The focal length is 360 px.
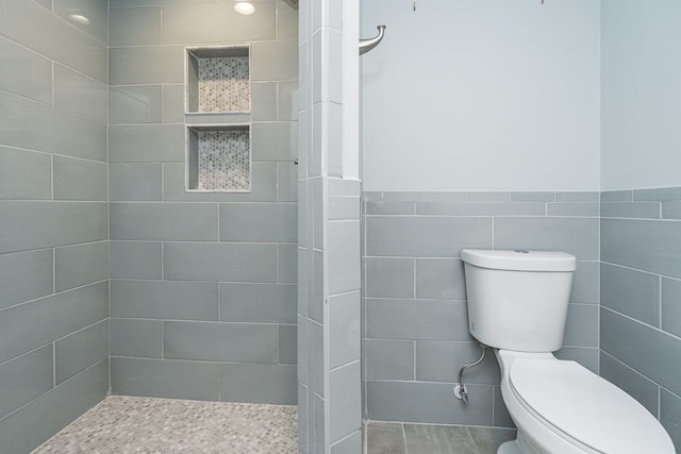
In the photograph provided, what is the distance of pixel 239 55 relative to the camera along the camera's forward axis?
65.2 inches

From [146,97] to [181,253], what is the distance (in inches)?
28.4

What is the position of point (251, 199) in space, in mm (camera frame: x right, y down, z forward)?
(-397, -124, 1603)

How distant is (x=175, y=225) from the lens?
1626mm

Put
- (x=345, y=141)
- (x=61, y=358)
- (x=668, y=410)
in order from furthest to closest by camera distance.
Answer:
(x=61, y=358)
(x=668, y=410)
(x=345, y=141)

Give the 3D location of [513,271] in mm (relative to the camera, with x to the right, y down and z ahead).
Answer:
(650, 168, 1348)

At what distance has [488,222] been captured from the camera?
1547mm

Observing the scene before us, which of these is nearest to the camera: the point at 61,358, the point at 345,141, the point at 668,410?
the point at 345,141

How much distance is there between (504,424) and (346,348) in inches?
41.8

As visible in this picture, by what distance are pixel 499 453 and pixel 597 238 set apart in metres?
0.96

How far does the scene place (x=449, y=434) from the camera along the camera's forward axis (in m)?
1.53

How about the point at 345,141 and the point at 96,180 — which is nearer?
the point at 345,141

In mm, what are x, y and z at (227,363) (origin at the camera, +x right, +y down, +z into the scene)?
(-517, 621, 1637)

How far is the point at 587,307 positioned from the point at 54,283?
215 cm

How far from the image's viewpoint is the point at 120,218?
1.65m

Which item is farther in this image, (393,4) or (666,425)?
(393,4)

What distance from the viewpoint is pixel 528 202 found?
1.54 m

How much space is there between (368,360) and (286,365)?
370mm

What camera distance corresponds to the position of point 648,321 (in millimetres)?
1251

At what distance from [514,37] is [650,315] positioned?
1.19 metres

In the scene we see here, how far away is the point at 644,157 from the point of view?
1281 mm

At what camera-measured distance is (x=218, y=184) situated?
168 cm

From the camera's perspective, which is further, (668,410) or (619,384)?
(619,384)
